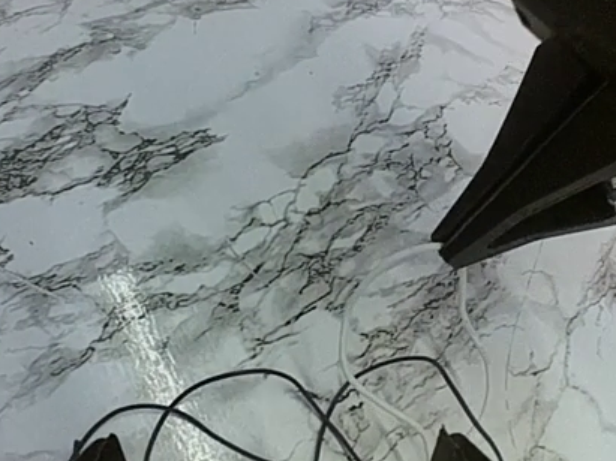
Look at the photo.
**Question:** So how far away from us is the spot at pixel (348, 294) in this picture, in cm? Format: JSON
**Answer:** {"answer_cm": 23}

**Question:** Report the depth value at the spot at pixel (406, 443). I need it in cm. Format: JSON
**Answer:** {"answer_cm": 21}

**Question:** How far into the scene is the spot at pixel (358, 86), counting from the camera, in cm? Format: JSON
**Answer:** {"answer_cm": 30}

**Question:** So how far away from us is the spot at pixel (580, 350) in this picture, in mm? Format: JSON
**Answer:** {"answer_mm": 252}

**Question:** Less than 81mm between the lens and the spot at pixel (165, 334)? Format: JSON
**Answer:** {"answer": false}

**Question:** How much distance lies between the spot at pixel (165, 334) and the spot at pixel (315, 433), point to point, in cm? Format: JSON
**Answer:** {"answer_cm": 7}

